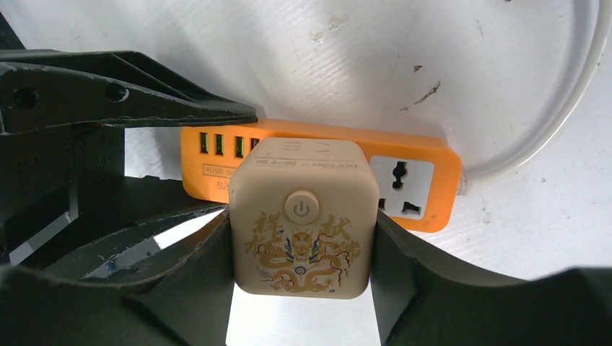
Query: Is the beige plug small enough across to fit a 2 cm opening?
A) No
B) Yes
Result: A) No
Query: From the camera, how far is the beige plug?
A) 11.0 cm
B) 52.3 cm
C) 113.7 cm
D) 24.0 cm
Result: A) 11.0 cm
